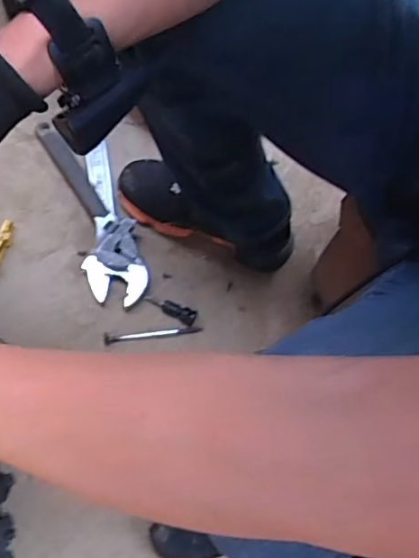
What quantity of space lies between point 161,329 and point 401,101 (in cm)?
42.3

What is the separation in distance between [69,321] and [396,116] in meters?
0.486

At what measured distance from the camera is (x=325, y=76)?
0.464 m

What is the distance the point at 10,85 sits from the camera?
30.6cm

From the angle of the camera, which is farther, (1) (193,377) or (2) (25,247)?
(2) (25,247)

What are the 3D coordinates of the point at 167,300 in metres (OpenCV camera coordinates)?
(-0.063, 0.032, 0.774)

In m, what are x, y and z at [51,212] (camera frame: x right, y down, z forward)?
(-0.244, -0.101, 0.808)

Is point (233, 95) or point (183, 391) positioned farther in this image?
point (233, 95)

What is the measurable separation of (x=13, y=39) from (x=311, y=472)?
0.921 ft

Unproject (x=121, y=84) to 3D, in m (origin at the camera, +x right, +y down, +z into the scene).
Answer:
(-0.061, -0.132, 0.369)

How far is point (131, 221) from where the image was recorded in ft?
2.575

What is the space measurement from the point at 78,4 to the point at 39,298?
1.675 ft

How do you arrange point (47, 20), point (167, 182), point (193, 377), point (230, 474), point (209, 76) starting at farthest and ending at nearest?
1. point (167, 182)
2. point (209, 76)
3. point (47, 20)
4. point (193, 377)
5. point (230, 474)

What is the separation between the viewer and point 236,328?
777 millimetres

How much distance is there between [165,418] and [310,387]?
2.20 inches

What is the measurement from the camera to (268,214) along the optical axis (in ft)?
2.299

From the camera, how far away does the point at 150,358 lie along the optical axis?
232 millimetres

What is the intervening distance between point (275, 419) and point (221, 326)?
0.586 meters

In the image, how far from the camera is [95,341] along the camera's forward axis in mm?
741

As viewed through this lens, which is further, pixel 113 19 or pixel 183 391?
pixel 113 19

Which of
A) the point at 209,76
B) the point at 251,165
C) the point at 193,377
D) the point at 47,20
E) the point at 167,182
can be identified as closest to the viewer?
the point at 193,377

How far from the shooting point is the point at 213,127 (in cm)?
53.8

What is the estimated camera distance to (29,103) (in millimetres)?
322
